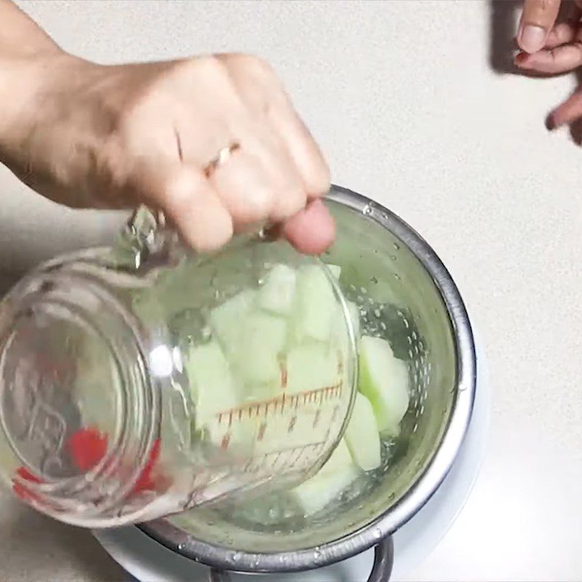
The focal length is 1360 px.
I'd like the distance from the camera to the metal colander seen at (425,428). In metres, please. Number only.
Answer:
0.775
